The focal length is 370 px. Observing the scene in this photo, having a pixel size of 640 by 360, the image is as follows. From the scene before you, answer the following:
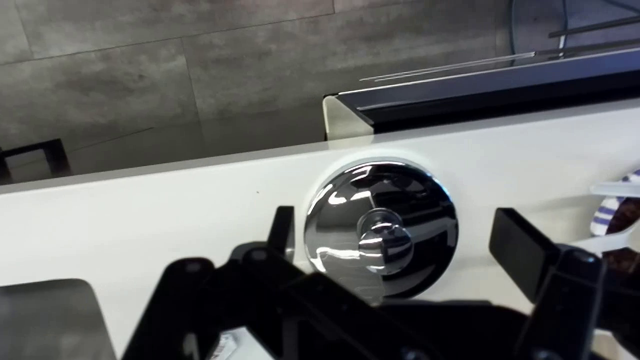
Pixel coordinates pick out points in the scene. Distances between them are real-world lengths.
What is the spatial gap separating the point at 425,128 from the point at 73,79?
3.982 ft

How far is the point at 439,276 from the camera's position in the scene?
0.32 m

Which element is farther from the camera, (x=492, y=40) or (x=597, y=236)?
(x=492, y=40)

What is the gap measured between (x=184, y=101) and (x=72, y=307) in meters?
0.89

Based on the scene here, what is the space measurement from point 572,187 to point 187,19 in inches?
43.12

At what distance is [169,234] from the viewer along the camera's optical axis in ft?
1.08

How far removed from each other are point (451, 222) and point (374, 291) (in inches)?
3.47

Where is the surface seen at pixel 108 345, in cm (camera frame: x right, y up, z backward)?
(-21.9, -16.8, -37.5)

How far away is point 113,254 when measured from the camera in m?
0.34

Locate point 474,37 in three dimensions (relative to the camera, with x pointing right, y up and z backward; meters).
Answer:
(0.444, 0.423, -1.077)

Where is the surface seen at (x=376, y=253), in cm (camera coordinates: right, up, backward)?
(4.5, -6.0, -30.7)

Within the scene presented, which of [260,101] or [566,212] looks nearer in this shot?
[566,212]

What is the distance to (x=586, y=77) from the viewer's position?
328 mm

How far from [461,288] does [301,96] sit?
0.90m

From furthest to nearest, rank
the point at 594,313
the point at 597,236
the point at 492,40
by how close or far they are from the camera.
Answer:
the point at 492,40
the point at 597,236
the point at 594,313

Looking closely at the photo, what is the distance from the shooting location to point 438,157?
0.30 meters

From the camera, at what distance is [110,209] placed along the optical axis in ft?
1.07

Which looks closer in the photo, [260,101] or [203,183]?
[203,183]

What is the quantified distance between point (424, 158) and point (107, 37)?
1.16m

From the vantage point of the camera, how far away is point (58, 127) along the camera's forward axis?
117.8cm

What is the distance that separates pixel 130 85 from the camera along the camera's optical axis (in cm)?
113.9

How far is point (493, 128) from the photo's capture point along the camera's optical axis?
0.30 meters

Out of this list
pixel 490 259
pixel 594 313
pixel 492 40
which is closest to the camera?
pixel 594 313
